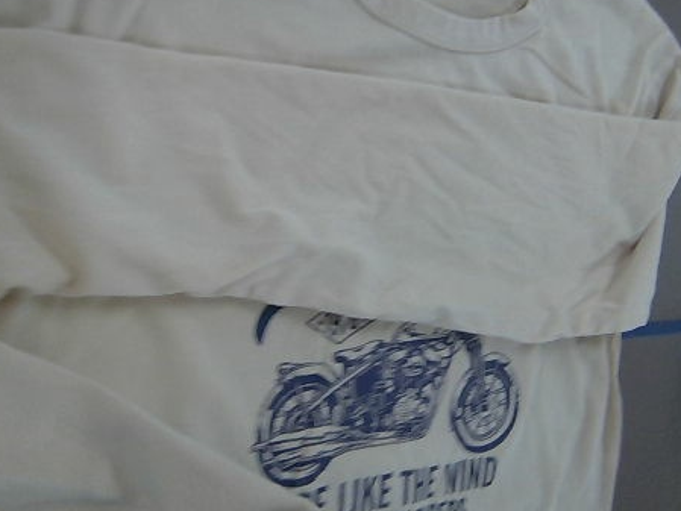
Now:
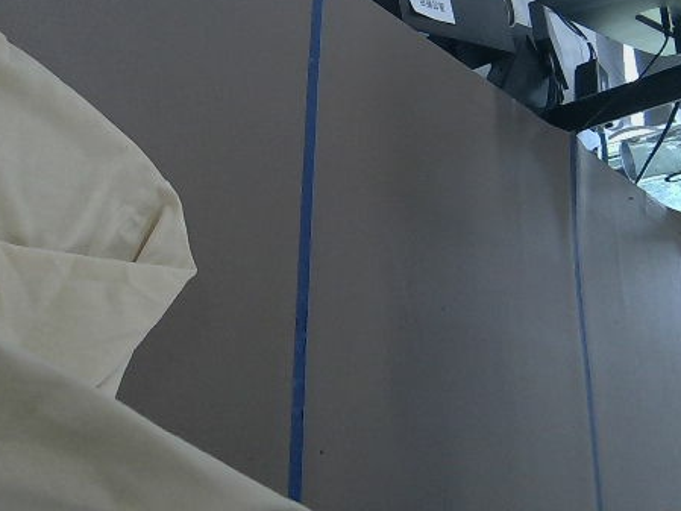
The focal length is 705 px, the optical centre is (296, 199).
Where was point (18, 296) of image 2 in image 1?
[611, 151]
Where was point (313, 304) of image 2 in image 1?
out of view
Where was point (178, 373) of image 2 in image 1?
[675, 195]
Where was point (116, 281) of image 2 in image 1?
[664, 136]
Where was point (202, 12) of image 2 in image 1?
out of view
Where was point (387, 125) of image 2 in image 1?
out of view
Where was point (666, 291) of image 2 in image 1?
out of view
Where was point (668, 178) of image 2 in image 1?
out of view
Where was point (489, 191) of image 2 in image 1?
out of view
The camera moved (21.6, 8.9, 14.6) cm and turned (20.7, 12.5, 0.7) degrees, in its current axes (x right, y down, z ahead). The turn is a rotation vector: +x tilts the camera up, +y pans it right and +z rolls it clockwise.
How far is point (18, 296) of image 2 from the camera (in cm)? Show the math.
Same point in image 1: (611, 151)
Lens distortion: small
Corrected for the turn = (611, 151) rotated by (-20.7, -12.5, -0.7) degrees = (449, 404)
Shift in x = 449 - 18 = 431 px
Pixels from centre = 449 - 296 = 153 px
Depth = (focal length × move right - pixels from centre × move ahead) / shift = (705 × 21.6 - 153 × 14.6) / 431 = (15228 - 2233.8) / 431 = 12994.2 / 431 = 30.1 cm
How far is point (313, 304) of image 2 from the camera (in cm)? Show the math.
Same point in image 1: out of view, so can't triangulate
Estimated depth ≈ 44.5 cm
